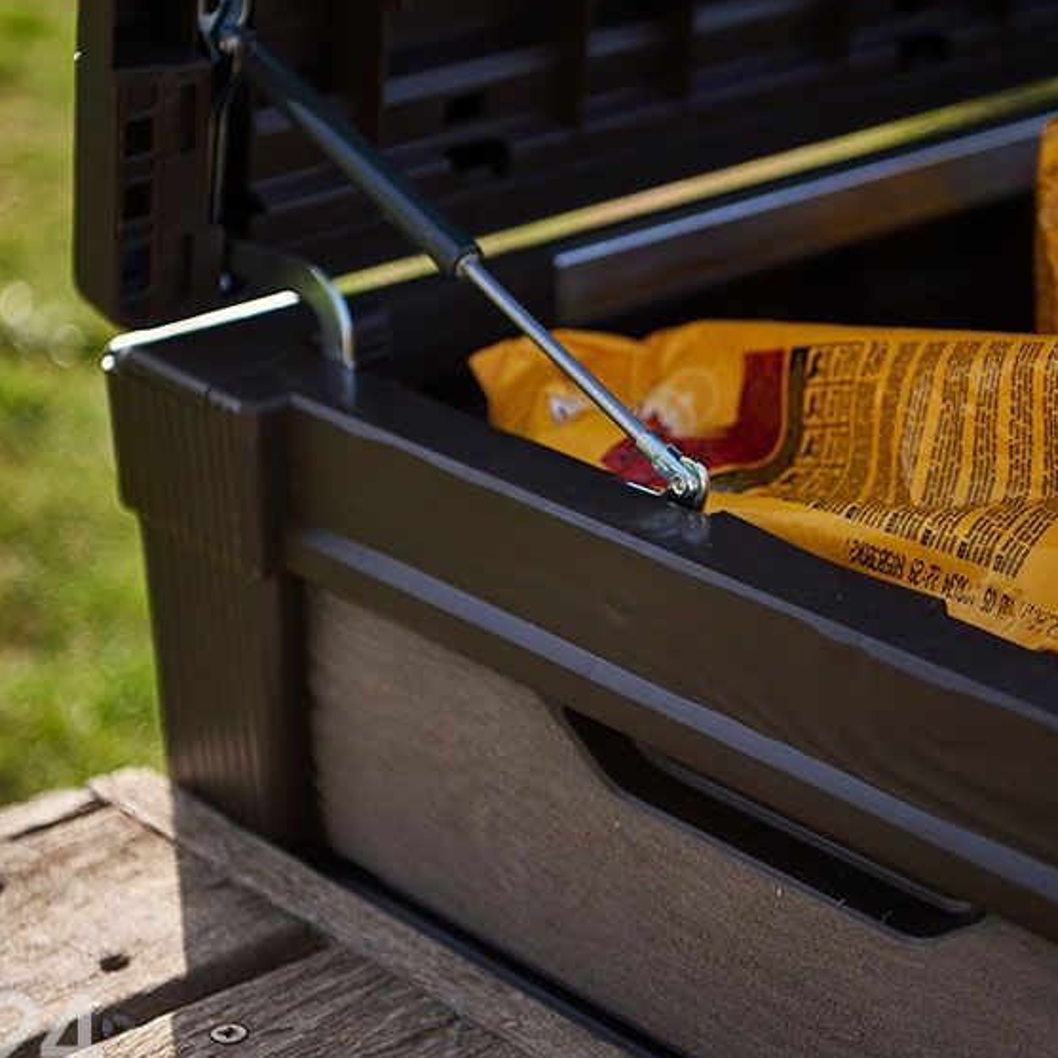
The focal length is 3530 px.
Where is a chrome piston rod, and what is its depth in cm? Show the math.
Location: (443, 244)
Edges: (226, 31), (701, 498)
Span in the image = √((701 − 226)² + (498 − 31)²) = 666 px
Physical span ≈ 27.0 cm
Depth = focal length × physical span / span in the image = 3530 × 27.0 / 666 = 143.1 cm
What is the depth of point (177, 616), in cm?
148.7
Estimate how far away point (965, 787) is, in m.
1.213
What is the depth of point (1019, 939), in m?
1.233
